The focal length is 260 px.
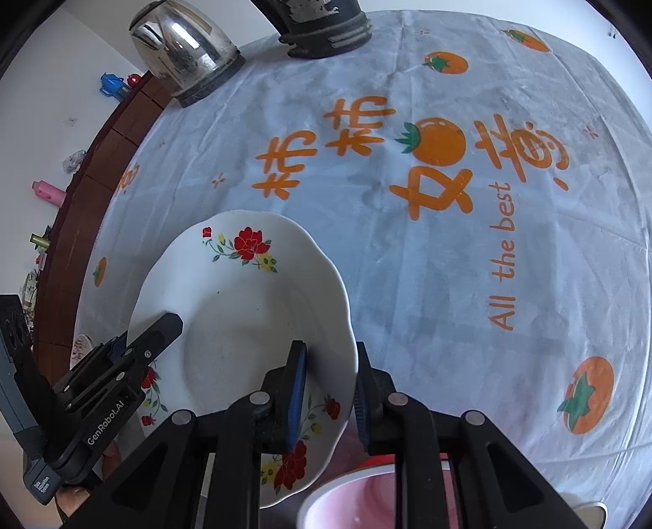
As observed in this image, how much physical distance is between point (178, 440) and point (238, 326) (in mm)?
107

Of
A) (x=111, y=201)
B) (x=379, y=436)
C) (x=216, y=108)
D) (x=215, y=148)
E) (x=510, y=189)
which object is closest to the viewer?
(x=379, y=436)

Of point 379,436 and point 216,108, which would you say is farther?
point 216,108

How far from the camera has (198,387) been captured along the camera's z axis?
0.150m

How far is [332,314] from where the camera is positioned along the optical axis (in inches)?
4.41

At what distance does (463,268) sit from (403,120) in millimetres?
138

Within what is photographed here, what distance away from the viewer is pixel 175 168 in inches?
11.61

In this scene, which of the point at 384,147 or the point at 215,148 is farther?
the point at 215,148

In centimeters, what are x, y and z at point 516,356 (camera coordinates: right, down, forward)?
(11.3, 5.2, 11.4)

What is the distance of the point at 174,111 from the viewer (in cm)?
40.0

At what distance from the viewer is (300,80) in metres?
0.264

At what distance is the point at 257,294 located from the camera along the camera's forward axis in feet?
0.509

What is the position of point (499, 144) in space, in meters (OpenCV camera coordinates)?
(0.139, -0.100, 0.156)

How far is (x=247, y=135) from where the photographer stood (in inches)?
10.01

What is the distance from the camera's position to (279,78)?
0.935 ft

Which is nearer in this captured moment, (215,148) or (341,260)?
(341,260)

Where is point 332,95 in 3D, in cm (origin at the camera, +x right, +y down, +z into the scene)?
(0.7, -18.2, 23.3)

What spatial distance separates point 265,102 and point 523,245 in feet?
1.020

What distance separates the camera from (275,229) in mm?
143

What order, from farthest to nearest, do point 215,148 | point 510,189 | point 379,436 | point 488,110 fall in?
point 215,148
point 488,110
point 510,189
point 379,436

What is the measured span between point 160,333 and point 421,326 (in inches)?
6.53

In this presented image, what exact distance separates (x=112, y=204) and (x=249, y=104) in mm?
341

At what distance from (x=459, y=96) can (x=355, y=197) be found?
15.6 cm
